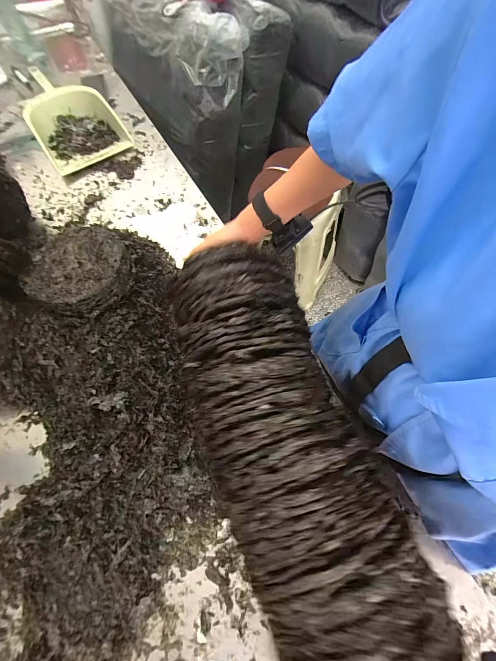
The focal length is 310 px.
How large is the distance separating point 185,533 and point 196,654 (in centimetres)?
14.4

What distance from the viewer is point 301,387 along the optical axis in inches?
15.27

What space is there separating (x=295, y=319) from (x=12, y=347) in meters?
0.531

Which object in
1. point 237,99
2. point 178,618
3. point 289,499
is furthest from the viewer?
point 237,99

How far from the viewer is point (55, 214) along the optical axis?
79.3 centimetres

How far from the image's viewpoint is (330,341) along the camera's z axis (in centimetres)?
54.9

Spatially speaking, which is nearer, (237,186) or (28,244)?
(28,244)

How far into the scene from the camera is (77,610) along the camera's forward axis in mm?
447

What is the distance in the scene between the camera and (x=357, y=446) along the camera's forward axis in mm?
358

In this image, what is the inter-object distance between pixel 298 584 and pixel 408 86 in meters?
0.422

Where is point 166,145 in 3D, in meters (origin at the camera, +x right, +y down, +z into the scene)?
(-0.238, -0.537, 0.899)

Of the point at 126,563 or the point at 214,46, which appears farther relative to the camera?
the point at 214,46

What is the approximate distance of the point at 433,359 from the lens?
8.37 inches

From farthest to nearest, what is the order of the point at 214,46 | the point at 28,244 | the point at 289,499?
1. the point at 214,46
2. the point at 28,244
3. the point at 289,499

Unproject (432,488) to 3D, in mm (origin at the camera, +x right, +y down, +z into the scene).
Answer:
(226, 194, 380)

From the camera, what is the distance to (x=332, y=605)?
0.964 ft

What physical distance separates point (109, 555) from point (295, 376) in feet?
1.286

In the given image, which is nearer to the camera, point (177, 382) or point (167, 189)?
point (177, 382)

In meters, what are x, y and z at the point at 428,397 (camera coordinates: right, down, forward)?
(0.112, 0.042, 0.192)

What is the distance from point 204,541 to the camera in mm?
486

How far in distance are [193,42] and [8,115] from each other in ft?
2.050

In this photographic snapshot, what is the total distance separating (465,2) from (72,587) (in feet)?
2.365

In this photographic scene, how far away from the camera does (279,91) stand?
1129 millimetres
